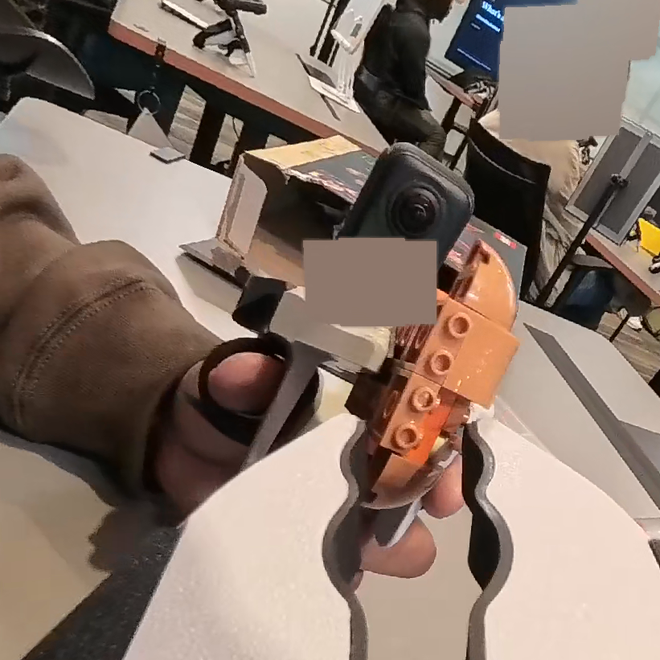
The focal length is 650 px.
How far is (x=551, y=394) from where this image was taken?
64.0 cm

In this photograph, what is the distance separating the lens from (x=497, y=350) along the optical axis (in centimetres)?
13.3

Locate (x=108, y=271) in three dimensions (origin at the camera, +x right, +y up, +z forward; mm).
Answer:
(-92, 19, 309)

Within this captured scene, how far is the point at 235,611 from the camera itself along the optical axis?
0.078 metres

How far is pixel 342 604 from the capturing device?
3.05 inches

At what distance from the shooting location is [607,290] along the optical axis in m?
2.624

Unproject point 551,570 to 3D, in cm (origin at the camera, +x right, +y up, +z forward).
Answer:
(3.0, -3.3, 8.0)

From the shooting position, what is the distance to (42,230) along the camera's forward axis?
331 mm

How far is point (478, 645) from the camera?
0.069 m

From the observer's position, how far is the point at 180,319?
30.6 centimetres

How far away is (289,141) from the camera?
199.8 cm

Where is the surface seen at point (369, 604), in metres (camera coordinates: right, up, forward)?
(0.020, -0.136, 0.297)
